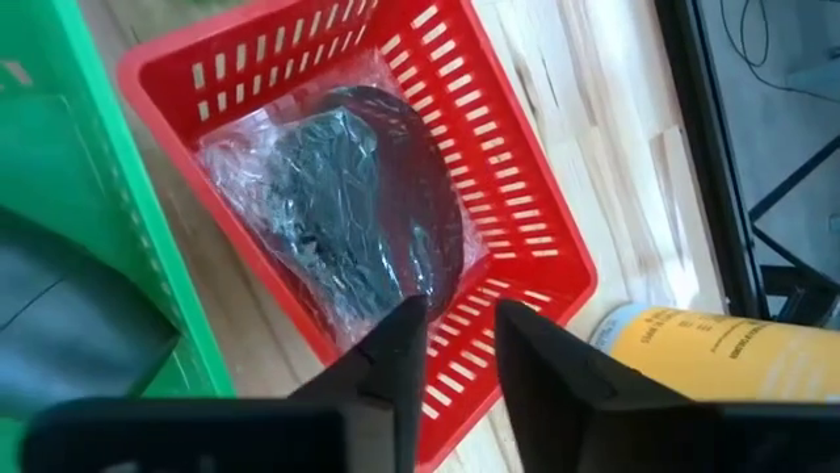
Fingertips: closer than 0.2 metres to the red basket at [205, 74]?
Yes.
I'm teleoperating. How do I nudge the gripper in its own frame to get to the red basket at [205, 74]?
Left 0.075 metres, up 0.058 metres and forward 0.039 metres.
